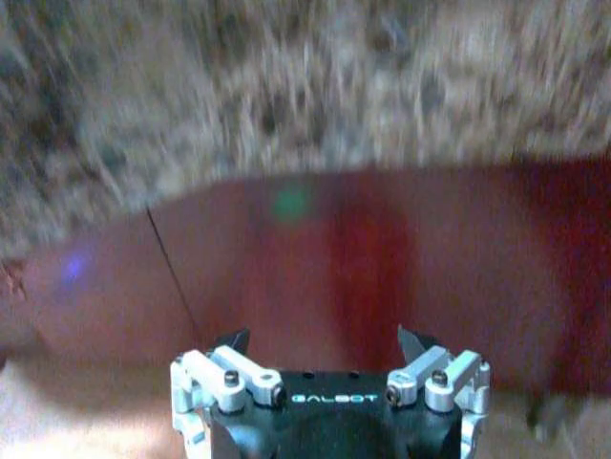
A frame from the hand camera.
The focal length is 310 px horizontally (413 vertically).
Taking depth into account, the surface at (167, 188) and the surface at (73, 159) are 9.6 cm apart.
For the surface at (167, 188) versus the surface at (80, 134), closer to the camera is the surface at (80, 134).
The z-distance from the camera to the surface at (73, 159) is 33.5 cm.
